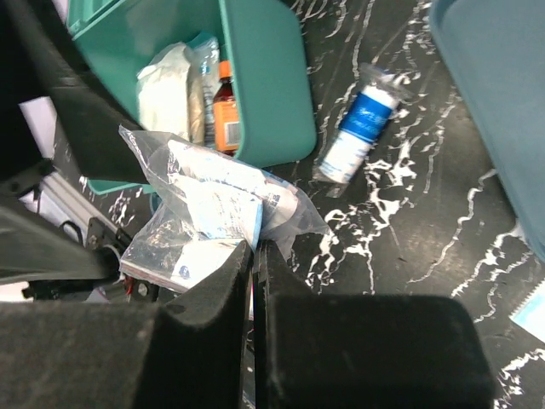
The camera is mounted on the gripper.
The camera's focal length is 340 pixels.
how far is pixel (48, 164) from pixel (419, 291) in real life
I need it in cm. Approximately 30.1 centimetres.
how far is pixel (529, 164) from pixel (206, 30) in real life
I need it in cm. Approximately 31.4 centimetres.
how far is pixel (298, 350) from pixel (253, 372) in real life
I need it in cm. Approximately 8.8 centimetres.
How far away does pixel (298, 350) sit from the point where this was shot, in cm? Approximately 3.1 centimetres.
